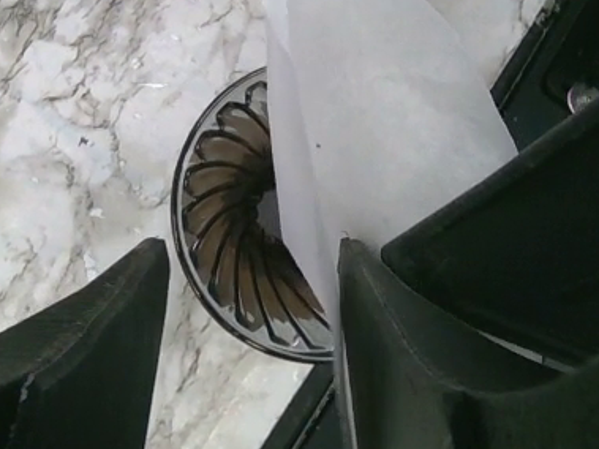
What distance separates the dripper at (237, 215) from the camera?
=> 10.2 inches
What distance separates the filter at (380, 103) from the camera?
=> 6.2 inches
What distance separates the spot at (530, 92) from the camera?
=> 18.7 inches
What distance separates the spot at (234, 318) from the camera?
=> 8.6 inches
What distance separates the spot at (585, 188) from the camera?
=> 3.9 inches
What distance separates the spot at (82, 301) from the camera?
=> 4.1 inches
